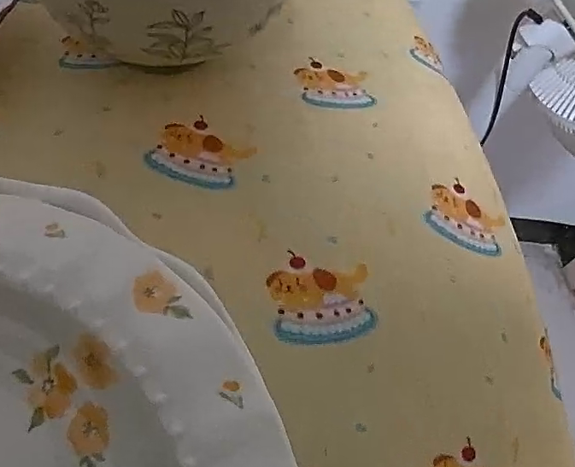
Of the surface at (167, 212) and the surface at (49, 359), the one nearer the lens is the surface at (49, 359).
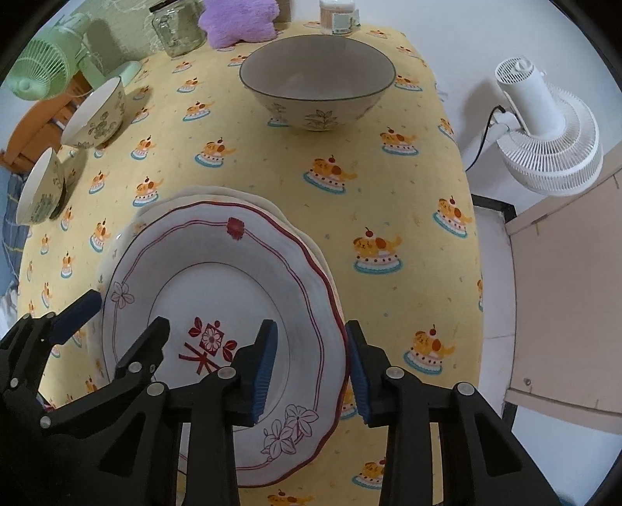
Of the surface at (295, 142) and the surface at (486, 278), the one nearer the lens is the surface at (295, 142).
